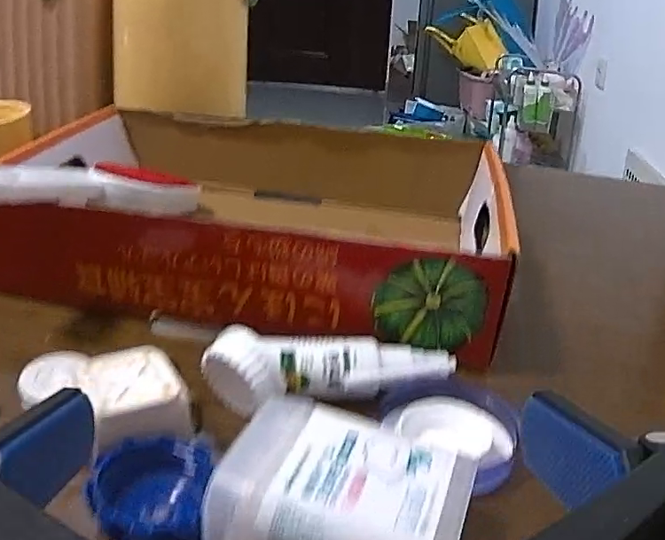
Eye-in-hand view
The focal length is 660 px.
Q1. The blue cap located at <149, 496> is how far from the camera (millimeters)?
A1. 245 millimeters

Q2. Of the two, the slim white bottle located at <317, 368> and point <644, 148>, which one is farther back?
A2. Point <644, 148>

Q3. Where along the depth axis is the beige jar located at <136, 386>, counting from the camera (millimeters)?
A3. 267 millimeters

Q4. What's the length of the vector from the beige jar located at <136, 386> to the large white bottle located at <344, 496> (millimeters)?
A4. 108 millimeters

